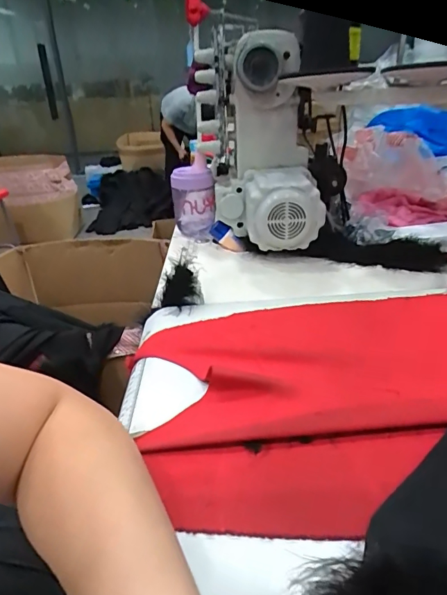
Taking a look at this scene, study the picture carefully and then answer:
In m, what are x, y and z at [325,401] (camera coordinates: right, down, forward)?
(0.089, 0.091, 0.392)

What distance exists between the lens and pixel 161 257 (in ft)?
4.799

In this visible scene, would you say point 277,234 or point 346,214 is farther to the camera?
point 346,214

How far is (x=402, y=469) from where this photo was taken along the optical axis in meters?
0.324

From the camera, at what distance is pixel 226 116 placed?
0.748 meters

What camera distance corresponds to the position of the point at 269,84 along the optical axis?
2.268 feet

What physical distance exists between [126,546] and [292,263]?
0.565 m

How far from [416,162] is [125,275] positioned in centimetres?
103.5

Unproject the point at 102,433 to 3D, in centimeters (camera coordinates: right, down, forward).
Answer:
(-7.7, 8.7, 28.8)

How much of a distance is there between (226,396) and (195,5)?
1568 mm

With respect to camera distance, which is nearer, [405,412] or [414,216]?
[405,412]

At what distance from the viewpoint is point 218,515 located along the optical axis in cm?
29.6

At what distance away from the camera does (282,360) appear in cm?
45.2

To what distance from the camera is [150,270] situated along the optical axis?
1506 millimetres

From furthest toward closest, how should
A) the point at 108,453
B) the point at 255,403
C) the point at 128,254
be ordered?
the point at 128,254, the point at 255,403, the point at 108,453

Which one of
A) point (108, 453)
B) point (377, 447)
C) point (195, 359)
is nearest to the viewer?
point (108, 453)

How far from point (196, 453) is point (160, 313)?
0.252 metres

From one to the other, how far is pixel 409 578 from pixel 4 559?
0.546 m

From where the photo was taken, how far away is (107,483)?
0.817ft

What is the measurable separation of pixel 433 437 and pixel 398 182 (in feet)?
2.048

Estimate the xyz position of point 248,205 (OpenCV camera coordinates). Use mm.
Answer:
(40, -144, 706)

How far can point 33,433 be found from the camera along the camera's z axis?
0.926 ft

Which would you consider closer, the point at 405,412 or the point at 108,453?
the point at 108,453
